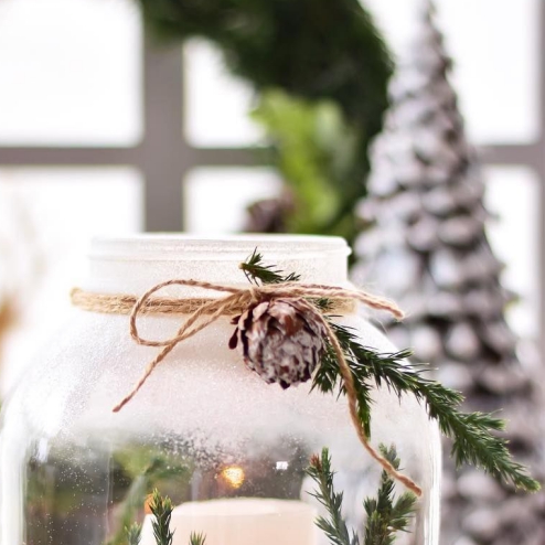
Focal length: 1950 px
<question>Tell me the distance from the viewpoint to the jute twine at 233,308.
A) 263.2 cm
B) 66.9 cm
C) 522.1 cm
D) 132.7 cm</question>
<answer>B) 66.9 cm</answer>
